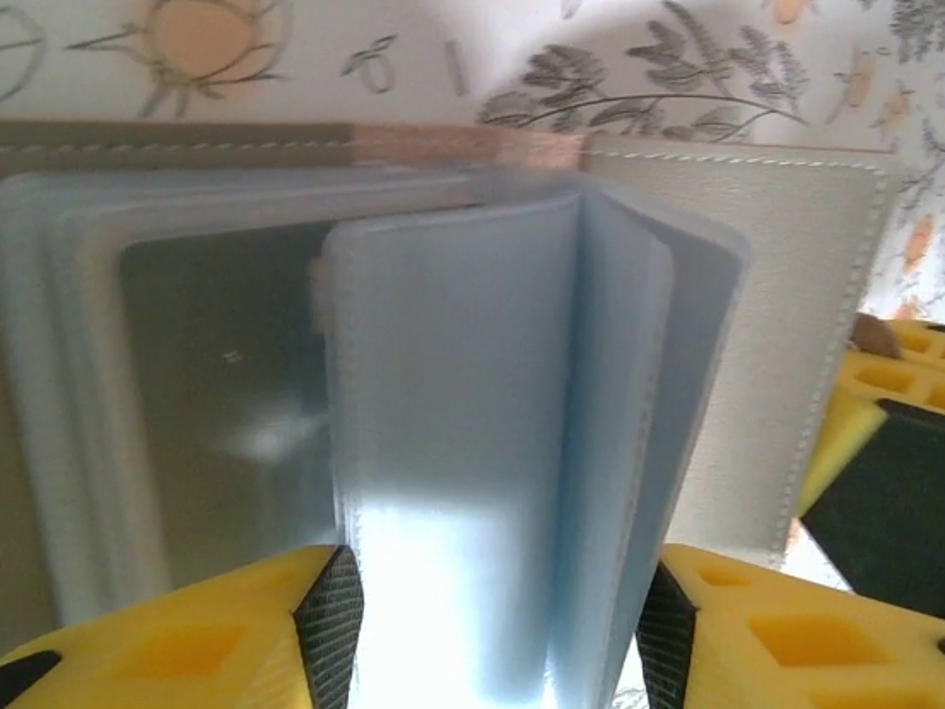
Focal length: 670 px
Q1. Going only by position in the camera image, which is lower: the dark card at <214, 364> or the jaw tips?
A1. the jaw tips

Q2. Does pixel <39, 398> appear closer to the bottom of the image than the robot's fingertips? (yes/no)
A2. no

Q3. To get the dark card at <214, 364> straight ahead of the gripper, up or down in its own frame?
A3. up

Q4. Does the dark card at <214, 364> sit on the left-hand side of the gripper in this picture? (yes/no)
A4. yes

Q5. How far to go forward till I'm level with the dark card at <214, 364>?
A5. 1.6 cm

